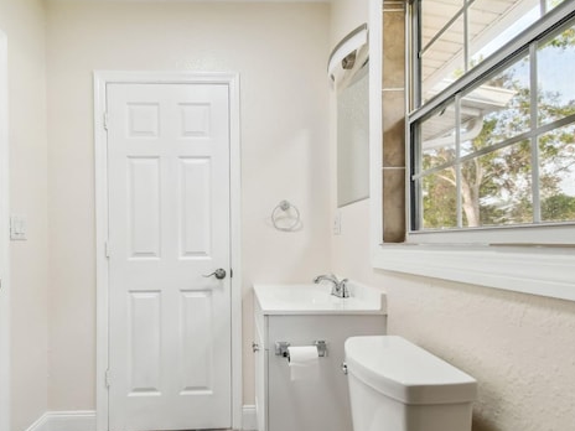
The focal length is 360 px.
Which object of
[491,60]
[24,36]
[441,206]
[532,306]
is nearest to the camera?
[532,306]

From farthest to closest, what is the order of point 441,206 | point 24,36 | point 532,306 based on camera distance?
point 24,36 → point 441,206 → point 532,306

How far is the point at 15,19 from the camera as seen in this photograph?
5.55ft

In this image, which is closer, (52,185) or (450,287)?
(450,287)

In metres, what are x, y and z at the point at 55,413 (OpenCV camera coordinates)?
(-1.32, 1.13, 1.83)

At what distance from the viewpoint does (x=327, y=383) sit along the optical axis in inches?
54.6

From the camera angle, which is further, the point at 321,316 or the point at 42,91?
the point at 42,91

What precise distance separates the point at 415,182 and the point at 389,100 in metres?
0.35

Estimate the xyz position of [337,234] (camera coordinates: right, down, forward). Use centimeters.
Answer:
(27, 11, 202)

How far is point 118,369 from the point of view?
190cm

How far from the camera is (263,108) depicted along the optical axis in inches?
84.6

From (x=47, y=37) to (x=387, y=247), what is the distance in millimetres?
2182

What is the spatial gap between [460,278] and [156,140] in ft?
5.60

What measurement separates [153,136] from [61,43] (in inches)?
29.6

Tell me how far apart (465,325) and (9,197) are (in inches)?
76.0

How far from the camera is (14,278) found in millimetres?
1579

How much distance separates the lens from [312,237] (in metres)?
2.15

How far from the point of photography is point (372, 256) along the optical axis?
1538 mm

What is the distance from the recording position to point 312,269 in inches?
84.2

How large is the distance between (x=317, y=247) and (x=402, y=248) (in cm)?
87

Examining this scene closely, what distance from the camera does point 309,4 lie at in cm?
221

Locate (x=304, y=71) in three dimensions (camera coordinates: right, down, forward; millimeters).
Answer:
(86, -854, 2195)

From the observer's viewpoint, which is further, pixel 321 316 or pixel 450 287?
pixel 321 316
